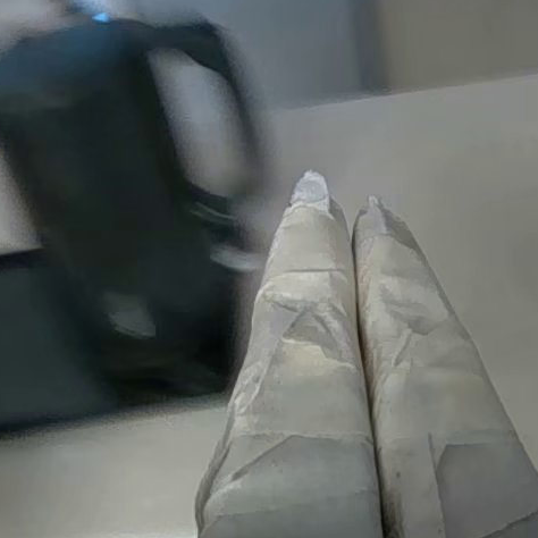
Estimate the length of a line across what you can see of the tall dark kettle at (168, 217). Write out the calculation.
Real size ≈ 25.0 cm
Edge pixels: (73, 25), (228, 336)
Apparent size = sqrt((228 - 73)^2 + (336 - 25)^2) = 347 px
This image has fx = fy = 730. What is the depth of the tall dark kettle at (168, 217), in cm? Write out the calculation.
Depth = focal length * real size / apparent size = 730 * 25.0 / 347 = 52.6 cm
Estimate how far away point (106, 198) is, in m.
0.484
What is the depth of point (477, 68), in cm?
193.3
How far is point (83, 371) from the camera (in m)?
0.598
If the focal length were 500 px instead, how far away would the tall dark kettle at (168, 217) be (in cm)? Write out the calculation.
Depth = focal length * real size / apparent size = 500 * 25.0 / 347 = 36.0 cm
